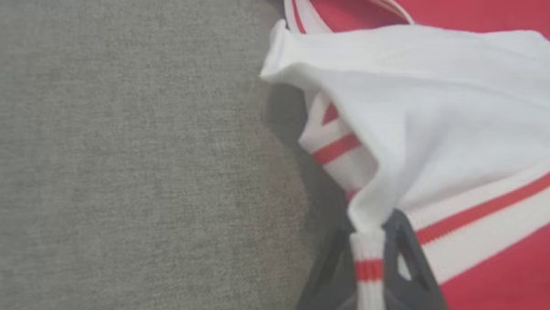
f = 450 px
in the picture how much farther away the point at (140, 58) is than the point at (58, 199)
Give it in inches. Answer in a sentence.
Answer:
It's 1.3 in deeper.
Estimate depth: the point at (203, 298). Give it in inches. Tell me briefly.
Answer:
About 5.0 in from the camera.
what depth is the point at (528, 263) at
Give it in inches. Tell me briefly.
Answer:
4.4 in.
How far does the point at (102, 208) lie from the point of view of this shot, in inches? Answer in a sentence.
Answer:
Its depth is about 5.5 in.
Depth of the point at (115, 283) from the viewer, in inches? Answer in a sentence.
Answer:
I'd say 5.0 in.
